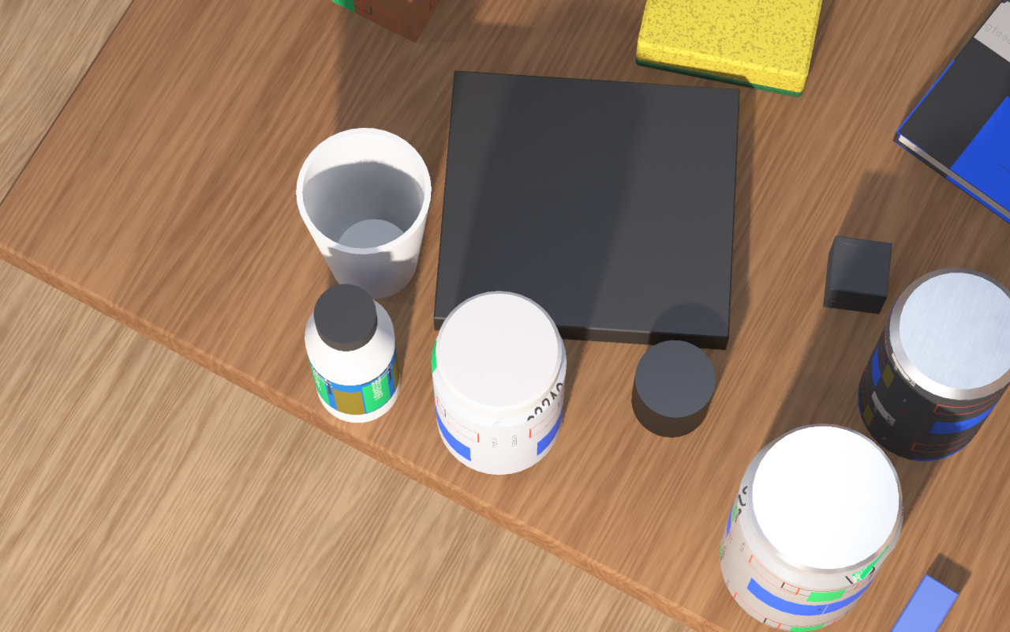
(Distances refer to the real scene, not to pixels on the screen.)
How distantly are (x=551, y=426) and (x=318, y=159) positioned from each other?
17.7 centimetres

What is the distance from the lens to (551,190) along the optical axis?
131.2 cm

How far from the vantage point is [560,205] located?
1.31 meters

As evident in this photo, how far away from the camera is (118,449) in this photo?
6.464ft

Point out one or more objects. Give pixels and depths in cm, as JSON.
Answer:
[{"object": "cylinder", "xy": [672, 389], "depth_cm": 126.1}, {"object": "box", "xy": [592, 205], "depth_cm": 131.0}]

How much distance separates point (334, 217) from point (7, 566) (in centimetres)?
74.8

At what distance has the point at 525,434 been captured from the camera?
121.7 centimetres

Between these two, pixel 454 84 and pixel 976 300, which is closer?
pixel 976 300

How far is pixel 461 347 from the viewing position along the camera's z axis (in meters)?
1.19

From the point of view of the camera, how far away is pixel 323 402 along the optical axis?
50.76 inches

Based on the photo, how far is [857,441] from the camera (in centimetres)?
115.7

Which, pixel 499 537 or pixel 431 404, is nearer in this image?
pixel 431 404

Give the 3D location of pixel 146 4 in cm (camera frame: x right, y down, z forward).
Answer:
(-19.7, -17.1, 137.0)

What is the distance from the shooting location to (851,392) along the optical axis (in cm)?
130.1

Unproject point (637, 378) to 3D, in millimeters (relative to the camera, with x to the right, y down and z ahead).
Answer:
(67, 32, 1263)

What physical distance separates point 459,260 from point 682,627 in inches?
27.56

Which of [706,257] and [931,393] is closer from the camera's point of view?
[931,393]

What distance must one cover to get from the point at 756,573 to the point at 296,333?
28.5 cm
